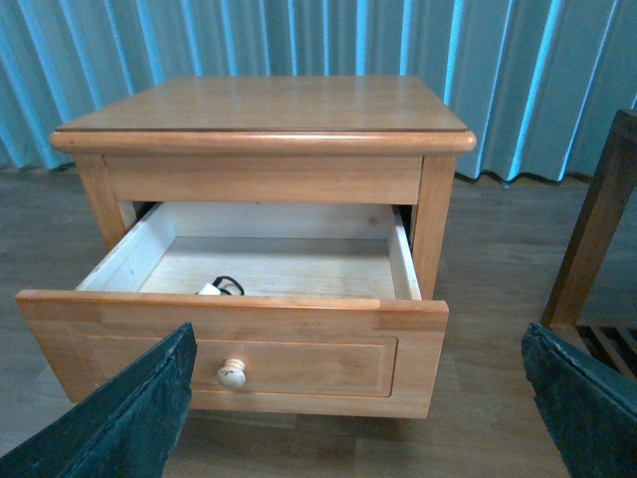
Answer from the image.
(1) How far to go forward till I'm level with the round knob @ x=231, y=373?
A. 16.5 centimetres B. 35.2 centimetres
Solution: A. 16.5 centimetres
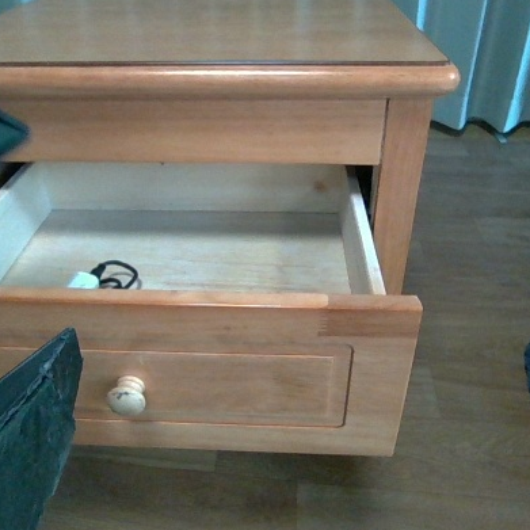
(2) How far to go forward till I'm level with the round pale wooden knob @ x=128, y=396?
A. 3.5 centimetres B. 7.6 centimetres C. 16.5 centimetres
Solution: C. 16.5 centimetres
